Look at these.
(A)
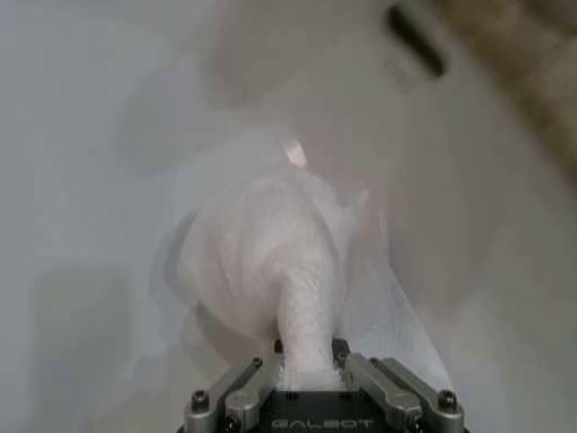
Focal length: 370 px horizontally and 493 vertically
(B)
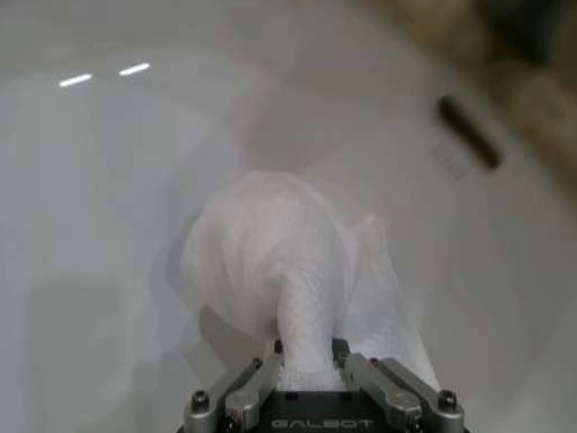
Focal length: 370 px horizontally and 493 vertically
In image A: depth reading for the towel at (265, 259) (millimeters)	192
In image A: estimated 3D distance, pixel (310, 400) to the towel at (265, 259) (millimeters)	66
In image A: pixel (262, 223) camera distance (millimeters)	197
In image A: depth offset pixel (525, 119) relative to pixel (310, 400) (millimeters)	74
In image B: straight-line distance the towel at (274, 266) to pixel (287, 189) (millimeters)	36
